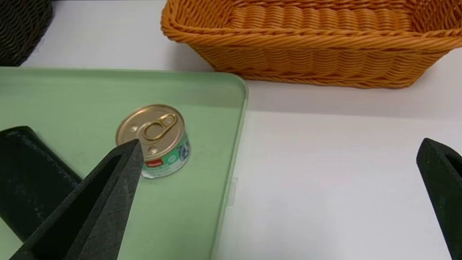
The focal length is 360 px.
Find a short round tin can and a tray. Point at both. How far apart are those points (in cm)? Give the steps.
Short round tin can: at (154, 125), depth ≈ 34.4 cm
Tray: at (73, 103), depth ≈ 42.2 cm
Gap in the image plane ≈ 12.1 cm
Depth gap = 42.2 − 34.4 = 7.8 cm
Straight-line distance = √(gap in the image plane² + depth gap²) = √(12.1² + 7.8²) = 14.4 cm
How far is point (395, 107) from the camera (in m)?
0.371
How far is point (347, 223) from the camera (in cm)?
30.6
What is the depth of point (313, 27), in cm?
43.7
